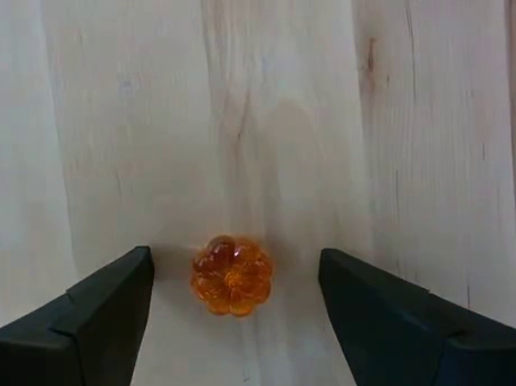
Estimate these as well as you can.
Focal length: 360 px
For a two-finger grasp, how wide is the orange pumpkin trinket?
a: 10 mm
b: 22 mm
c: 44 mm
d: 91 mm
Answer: b
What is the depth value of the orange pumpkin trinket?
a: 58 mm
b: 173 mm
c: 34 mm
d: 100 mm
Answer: d
